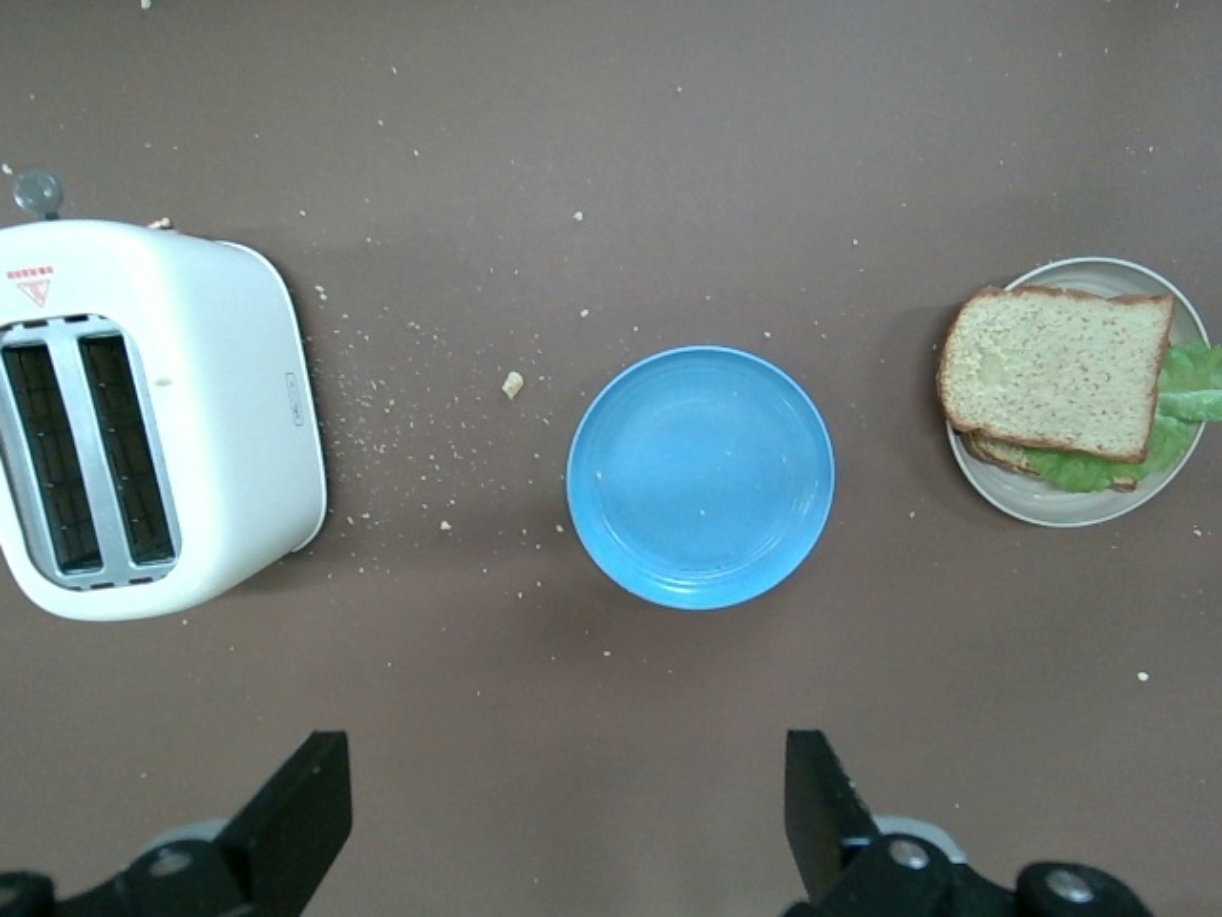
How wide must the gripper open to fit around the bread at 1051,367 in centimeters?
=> 14 cm
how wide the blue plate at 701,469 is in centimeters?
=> 20 cm
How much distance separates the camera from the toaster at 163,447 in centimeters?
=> 40 cm
